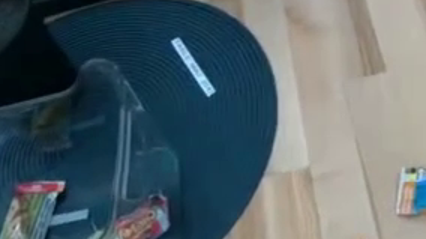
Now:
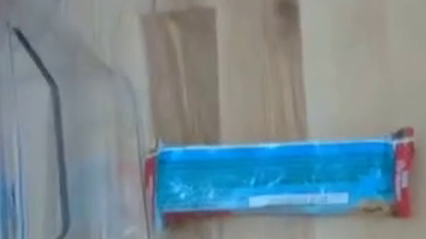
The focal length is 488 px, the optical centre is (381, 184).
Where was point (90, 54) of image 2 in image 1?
out of view
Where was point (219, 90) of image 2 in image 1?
out of view
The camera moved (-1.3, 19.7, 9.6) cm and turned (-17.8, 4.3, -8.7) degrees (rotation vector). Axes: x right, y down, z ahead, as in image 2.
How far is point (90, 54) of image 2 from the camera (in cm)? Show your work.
In image 1: out of view, so can't triangulate
Estimated depth ≈ 24.8 cm
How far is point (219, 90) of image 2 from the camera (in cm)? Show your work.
In image 1: out of view, so can't triangulate
Estimated depth ≈ 24.4 cm
